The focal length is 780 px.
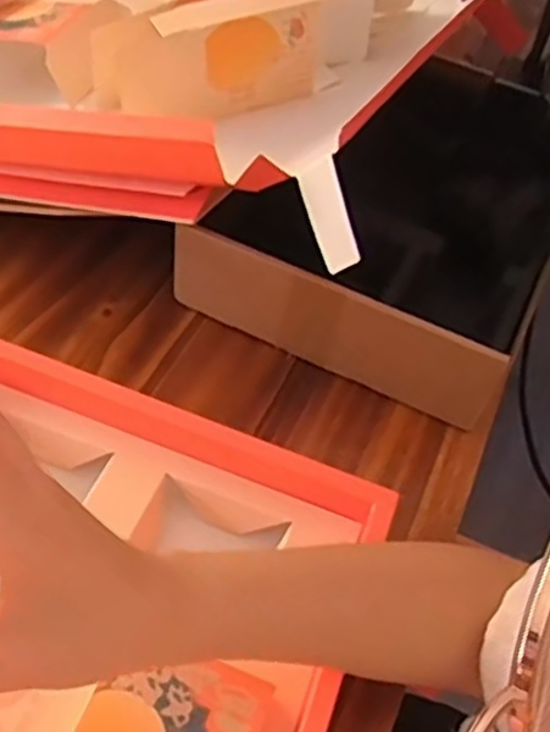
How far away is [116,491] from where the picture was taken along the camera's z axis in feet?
1.659

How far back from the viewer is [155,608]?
0.310 meters

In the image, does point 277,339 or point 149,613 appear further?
point 277,339

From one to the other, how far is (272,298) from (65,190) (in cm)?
16.8

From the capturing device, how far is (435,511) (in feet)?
1.785

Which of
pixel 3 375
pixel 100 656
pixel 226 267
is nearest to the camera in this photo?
pixel 100 656

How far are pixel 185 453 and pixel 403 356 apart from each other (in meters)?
0.171

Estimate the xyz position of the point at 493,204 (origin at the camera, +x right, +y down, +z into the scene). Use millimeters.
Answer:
(174, -128, 622)

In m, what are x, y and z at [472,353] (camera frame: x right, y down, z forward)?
(0.134, -0.009, 0.524)

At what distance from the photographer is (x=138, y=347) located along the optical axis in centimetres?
60.8

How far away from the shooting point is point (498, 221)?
619mm

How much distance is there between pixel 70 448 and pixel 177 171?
0.191 metres

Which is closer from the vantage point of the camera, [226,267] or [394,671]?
[394,671]

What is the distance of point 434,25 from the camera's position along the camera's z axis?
70.6 cm

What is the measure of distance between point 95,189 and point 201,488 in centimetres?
22.3

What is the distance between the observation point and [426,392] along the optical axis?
0.572 m

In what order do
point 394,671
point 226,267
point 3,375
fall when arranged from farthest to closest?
1. point 226,267
2. point 3,375
3. point 394,671

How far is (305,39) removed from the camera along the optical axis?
56.4 cm

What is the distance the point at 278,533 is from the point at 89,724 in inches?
6.68

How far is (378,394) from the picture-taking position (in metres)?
0.595

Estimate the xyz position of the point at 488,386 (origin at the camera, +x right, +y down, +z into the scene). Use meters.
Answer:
(0.149, 0.014, 0.539)

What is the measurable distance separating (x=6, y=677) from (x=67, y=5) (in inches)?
23.54

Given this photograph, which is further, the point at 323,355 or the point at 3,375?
the point at 323,355
